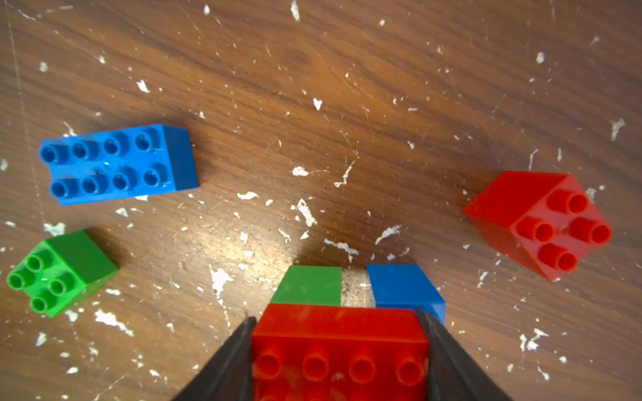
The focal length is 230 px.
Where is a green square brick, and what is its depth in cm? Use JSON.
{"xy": [311, 284], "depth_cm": 11.3}
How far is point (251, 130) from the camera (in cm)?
12.7
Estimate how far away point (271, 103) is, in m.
0.125
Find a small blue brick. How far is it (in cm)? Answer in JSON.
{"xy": [402, 287], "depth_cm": 11.4}
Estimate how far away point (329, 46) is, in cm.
12.0
